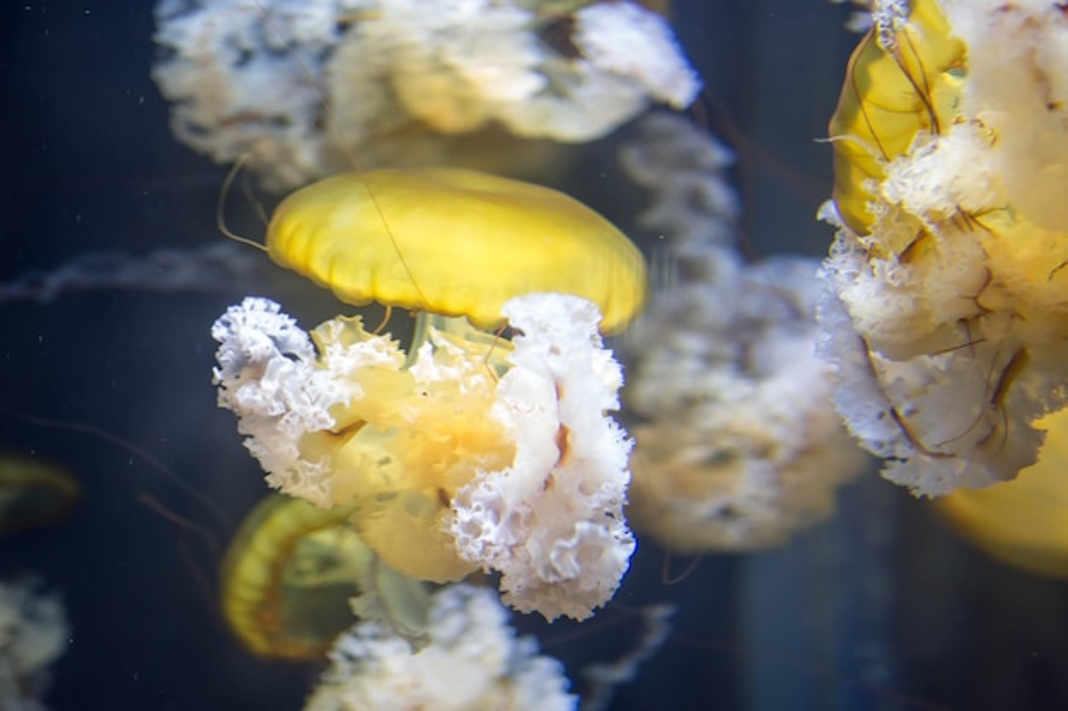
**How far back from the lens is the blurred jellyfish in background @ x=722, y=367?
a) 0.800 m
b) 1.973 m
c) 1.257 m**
a

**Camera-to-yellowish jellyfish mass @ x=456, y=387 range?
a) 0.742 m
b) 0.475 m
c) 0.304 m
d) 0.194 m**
a

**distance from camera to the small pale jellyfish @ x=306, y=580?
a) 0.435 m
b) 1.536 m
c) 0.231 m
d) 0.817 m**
d

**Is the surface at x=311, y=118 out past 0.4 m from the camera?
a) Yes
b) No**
a

